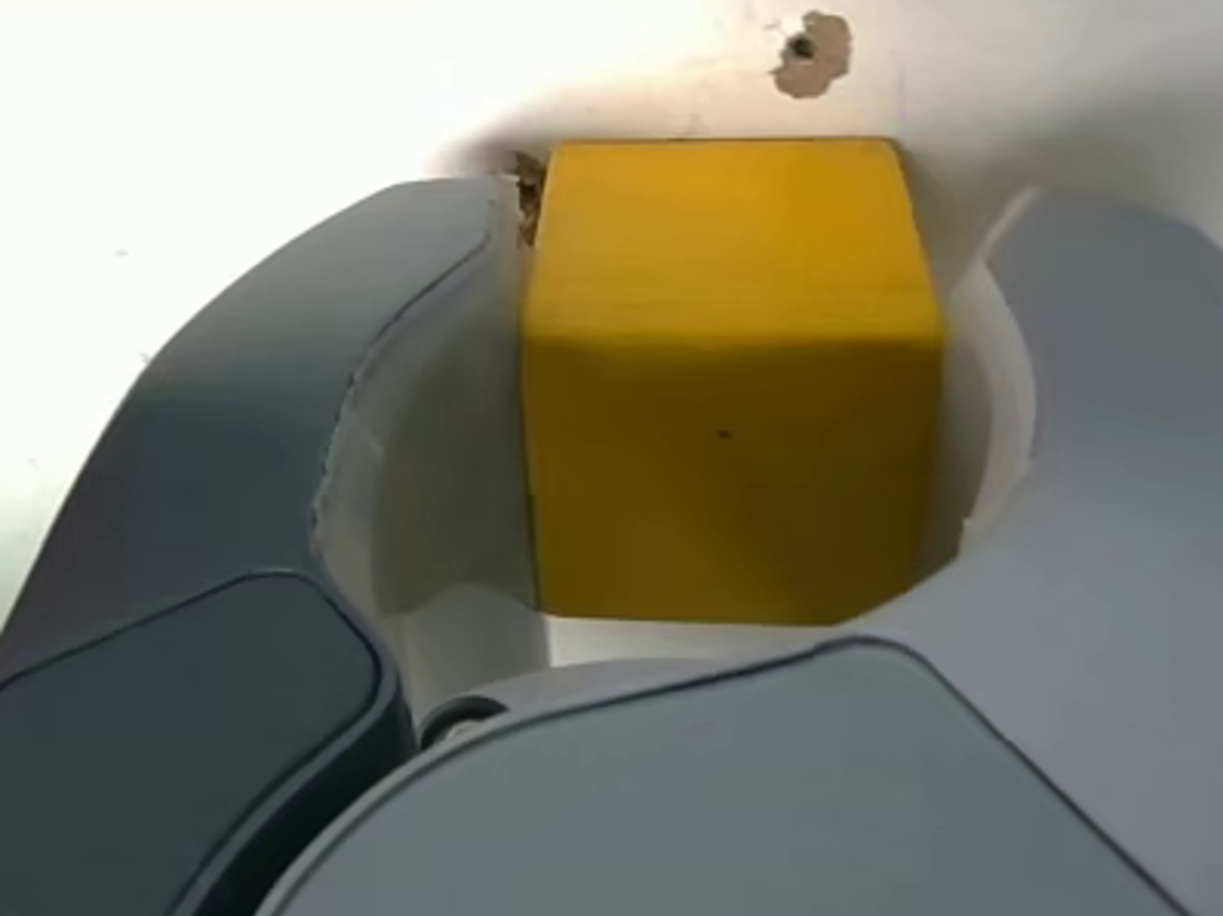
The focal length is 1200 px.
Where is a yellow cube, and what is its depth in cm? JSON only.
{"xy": [735, 327], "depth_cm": 11.2}
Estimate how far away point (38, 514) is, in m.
0.20
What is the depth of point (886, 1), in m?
0.13
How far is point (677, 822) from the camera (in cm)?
5.7
